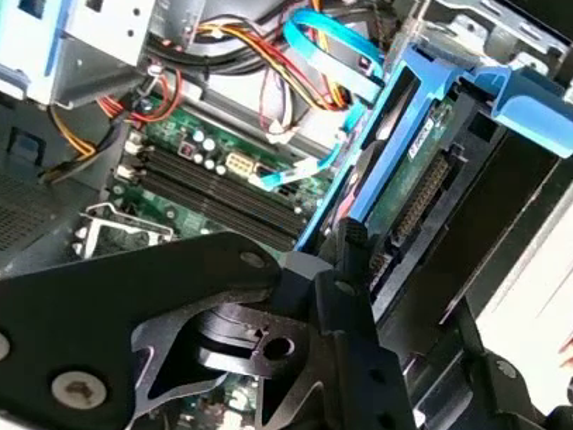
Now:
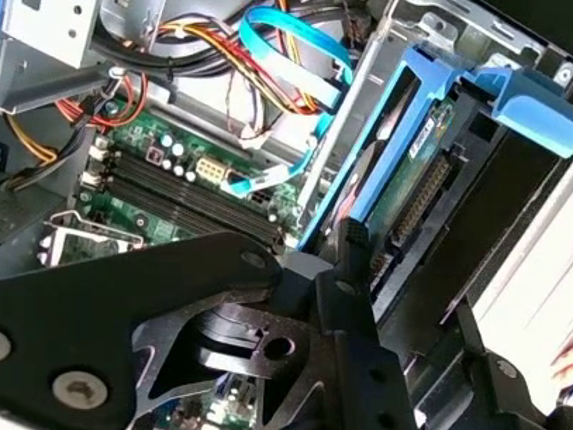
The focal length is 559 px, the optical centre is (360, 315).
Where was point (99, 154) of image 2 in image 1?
[134, 148]
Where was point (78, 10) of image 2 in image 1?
[136, 12]
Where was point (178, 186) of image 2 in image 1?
[207, 179]
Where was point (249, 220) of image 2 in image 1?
[276, 212]
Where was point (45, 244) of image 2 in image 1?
[81, 235]
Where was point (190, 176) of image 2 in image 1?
[220, 170]
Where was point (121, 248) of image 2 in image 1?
[151, 240]
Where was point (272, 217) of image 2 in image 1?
[297, 209]
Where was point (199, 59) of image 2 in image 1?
[234, 58]
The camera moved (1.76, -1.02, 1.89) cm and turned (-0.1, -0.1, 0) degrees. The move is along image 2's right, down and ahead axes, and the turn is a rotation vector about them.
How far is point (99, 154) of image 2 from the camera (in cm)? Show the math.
Same point in image 1: (134, 148)
Lens distortion: small
With the camera's turn undone = (134, 148) rotated by (0.1, 0.1, 0) degrees = (135, 147)
Shift in x = 135 - 99 = 36 px
Pixels from centre = 135 - 360 = -225 px
Depth = (focal length · move right - pixels from centre · move ahead) / shift = (559 · 1.76 - (-225) · 1.89) / 36 = (983.84 - (-425.25)) / 36 = 1409.09 / 36 = 39.1 cm
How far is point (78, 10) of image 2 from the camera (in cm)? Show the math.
Same point in image 1: (136, 12)
Lens distortion: small
With the camera's turn undone = (136, 12) rotated by (0.1, 0.1, 0) degrees = (137, 11)
Shift in x = 137 - 78 = 59 px
Pixels from centre = 137 - 360 = -223 px
Depth = (focal length · move right - pixels from centre · move ahead) / shift = (559 · 1.76 - (-223) · 1.89) / 59 = (983.84 - (-421.47)) / 59 = 1405.31 / 59 = 23.8 cm
